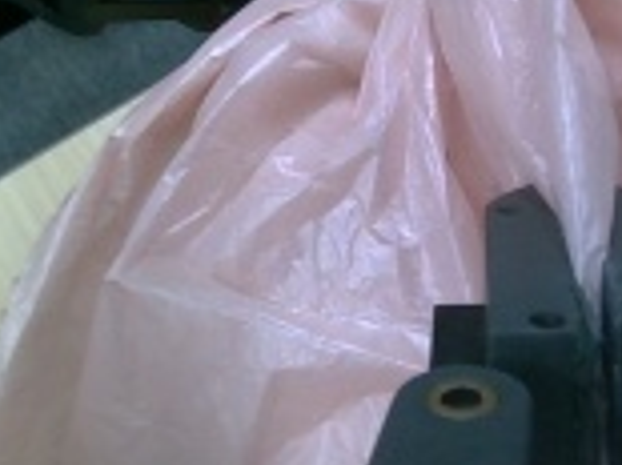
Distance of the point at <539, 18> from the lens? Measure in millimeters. 129 millimeters
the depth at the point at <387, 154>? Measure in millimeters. 148 millimeters
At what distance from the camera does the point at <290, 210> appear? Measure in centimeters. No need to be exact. 15 centimeters
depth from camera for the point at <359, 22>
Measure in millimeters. 168 millimeters
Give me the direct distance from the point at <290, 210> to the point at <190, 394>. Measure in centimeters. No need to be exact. 3 centimeters
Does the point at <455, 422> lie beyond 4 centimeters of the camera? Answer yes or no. yes
